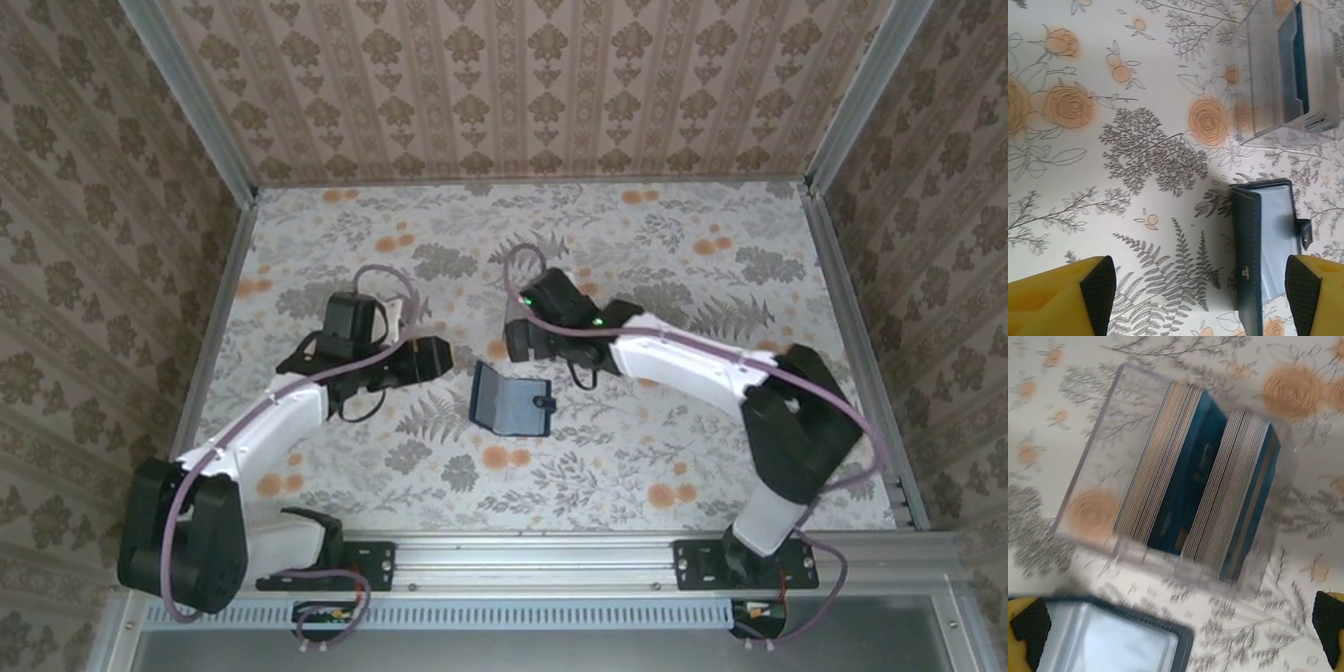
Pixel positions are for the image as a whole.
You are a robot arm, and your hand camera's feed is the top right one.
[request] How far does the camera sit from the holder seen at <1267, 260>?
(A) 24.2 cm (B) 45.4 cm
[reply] A
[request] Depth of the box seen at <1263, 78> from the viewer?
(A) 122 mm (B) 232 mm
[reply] B
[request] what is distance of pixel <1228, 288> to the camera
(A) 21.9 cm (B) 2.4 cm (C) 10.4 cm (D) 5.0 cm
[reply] A
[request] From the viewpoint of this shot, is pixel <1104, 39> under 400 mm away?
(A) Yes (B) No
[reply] A
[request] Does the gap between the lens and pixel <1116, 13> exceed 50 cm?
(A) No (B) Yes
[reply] A
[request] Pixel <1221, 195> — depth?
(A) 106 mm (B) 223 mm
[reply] B
